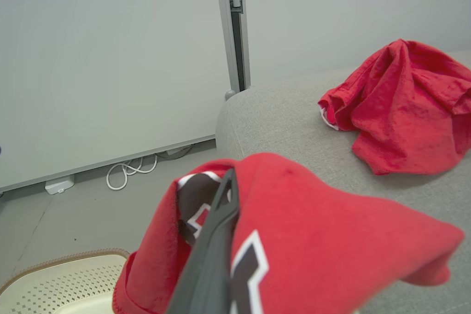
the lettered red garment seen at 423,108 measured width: 144 mm.
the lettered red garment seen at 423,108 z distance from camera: 218 mm.
